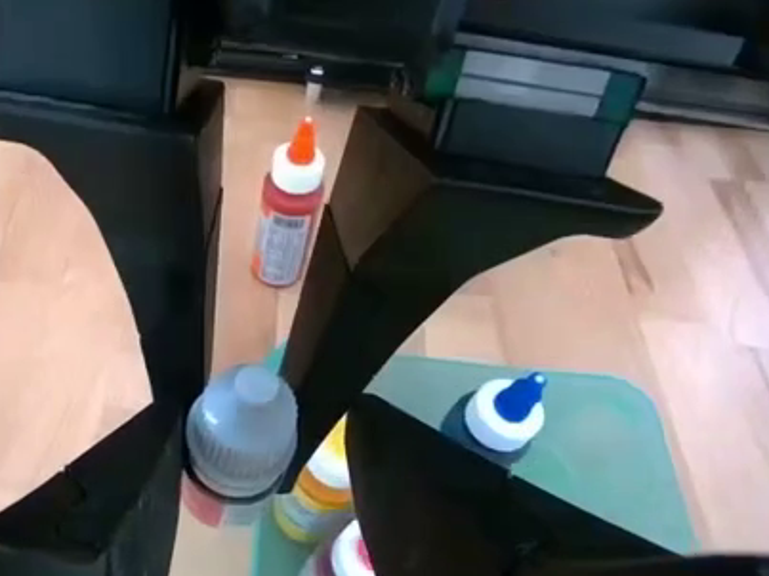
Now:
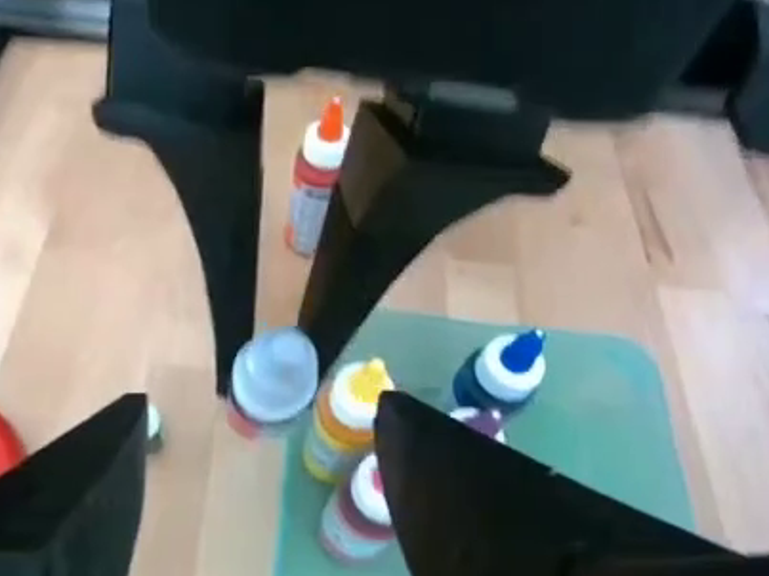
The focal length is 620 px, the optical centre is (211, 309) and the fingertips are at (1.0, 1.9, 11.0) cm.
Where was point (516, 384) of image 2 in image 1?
[511, 433]
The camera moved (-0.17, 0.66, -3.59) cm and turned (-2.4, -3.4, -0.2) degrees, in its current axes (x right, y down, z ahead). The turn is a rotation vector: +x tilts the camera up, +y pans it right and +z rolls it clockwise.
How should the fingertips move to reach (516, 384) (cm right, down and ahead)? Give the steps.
Match in image 1: (511, 433)
Lens distortion: small
With the camera's turn undone = (511, 433) rotated by (2.4, 3.4, 0.2) degrees = (555, 411)
Shift in x = 555 - 516 = 39 px
Pixels from centre = 555 - 211 = 344 px
Depth = (focal length × move right - pixels from centre × move ahead) / shift = (620 × (-0.17) - 344 × (-3.59)) / 39 = (-105.4 - (-1234.96)) / 39 = 1129.56 / 39 = 29.0 cm
Right of the camera = (x - centre x) × depth / focal length = (516 - 211) × 29.0 / 620 = 14.3 cm
Down from the camera = (y - centre y) × depth / focal length = (384 - 309) × 29.0 / 620 = 3.5 cm
From the fingertips = (right, down, depth) - fingertips = (14.3, 3.5, 29.0) - (1.0, 1.9, 11.0) = (13.3, 1.6, 18.0) cm
Between the fingers? no
